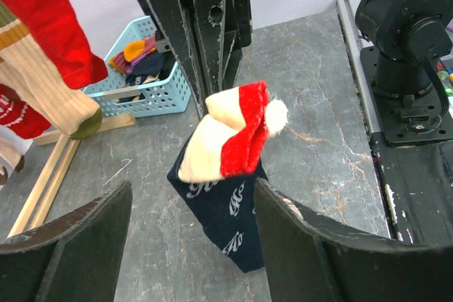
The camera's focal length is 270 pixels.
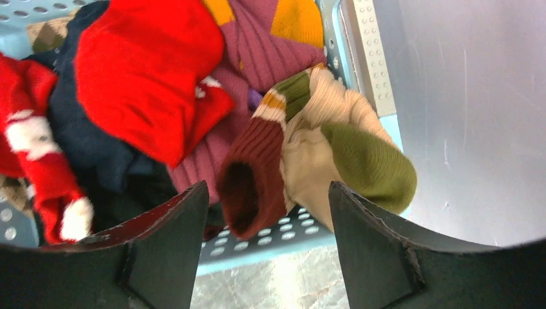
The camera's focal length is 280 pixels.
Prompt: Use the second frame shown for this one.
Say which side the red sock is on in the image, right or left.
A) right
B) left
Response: B

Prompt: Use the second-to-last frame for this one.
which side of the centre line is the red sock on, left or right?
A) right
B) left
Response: B

